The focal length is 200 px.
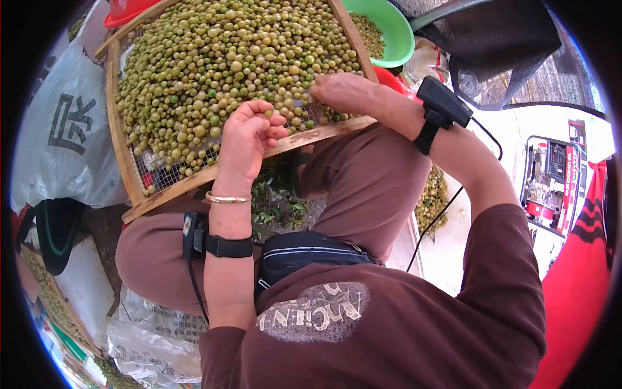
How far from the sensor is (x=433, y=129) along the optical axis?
20.1cm

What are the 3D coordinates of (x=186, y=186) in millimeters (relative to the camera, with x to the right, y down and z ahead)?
(-221, -30, 286)

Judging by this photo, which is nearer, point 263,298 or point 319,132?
point 263,298

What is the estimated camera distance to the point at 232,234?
23.2cm

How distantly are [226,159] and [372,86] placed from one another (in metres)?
0.218

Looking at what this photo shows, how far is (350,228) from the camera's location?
34.7cm

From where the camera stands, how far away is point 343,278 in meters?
0.249

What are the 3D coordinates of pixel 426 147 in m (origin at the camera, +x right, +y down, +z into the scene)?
(0.142, -0.073, 0.222)

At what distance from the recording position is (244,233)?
0.249 metres

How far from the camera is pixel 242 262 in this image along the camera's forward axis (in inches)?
10.03

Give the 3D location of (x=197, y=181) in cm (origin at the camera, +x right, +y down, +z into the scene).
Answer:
(-19.8, -3.8, 28.7)

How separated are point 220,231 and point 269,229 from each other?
43.5 cm

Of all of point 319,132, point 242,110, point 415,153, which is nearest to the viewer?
point 242,110

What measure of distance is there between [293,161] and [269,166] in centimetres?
7.5

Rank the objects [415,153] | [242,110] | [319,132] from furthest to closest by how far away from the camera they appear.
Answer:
[319,132], [415,153], [242,110]

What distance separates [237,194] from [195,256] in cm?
10.8

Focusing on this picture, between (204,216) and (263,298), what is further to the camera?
(263,298)

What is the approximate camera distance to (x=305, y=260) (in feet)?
0.981

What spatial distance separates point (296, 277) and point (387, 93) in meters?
0.298

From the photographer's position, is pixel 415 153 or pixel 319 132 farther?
pixel 319 132

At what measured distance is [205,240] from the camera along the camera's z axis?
0.229 metres

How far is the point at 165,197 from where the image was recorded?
0.284 m

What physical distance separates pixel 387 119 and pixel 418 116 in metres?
0.045
